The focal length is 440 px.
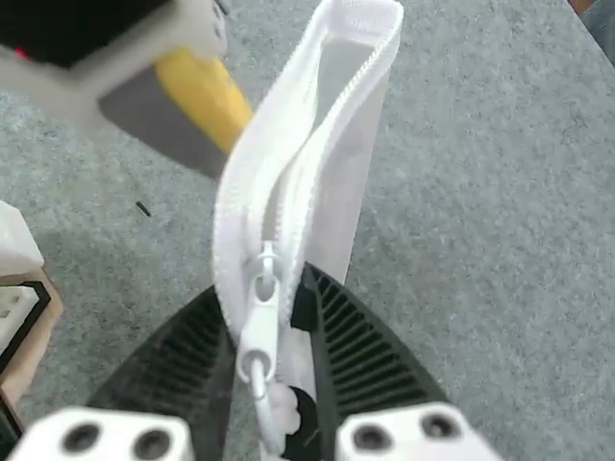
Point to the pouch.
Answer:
(331, 145)

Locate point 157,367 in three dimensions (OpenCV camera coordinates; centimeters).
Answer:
(-3.0, 3.0, 9.1)

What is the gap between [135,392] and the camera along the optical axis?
0.272 feet

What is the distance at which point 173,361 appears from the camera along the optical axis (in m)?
0.093

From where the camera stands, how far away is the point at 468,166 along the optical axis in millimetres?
350

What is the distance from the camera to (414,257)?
0.326 metres

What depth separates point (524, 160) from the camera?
0.360 metres

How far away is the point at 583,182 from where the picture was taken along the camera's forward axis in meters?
0.367

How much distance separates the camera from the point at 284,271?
124 millimetres

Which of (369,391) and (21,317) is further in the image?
(21,317)

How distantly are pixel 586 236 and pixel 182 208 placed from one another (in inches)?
12.65

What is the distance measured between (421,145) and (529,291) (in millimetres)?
141

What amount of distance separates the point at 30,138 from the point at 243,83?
149 mm

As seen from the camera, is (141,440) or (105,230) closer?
(141,440)

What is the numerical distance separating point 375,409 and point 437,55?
0.344 meters

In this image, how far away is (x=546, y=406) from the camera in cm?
32.5

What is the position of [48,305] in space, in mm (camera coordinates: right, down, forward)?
(-159, 52, 276)

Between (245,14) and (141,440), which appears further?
(245,14)
